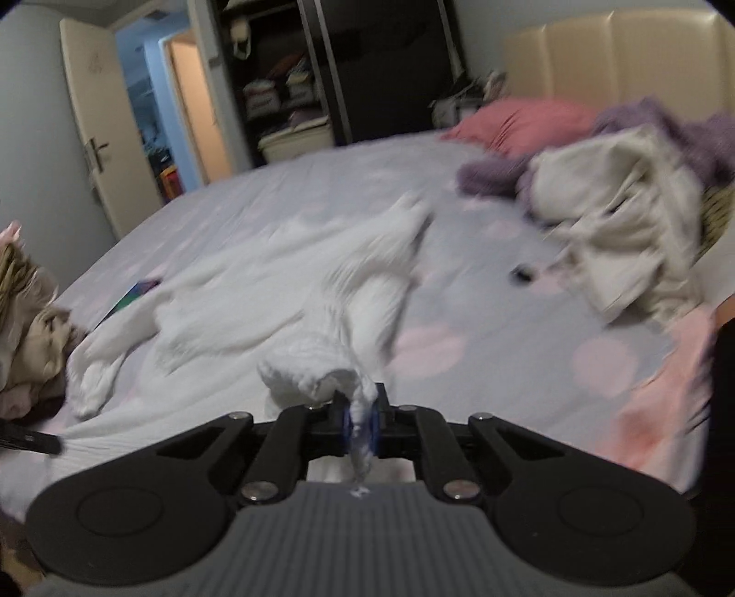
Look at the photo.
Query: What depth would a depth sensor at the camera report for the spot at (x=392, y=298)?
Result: about 0.343 metres
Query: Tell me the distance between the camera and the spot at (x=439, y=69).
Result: about 1.954 metres
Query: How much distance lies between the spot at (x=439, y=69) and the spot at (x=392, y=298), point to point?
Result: about 2.377 metres
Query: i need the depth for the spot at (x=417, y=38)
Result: about 1.835 metres
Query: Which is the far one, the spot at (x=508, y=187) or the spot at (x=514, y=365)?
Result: the spot at (x=508, y=187)
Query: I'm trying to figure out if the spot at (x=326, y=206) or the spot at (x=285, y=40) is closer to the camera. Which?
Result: the spot at (x=326, y=206)
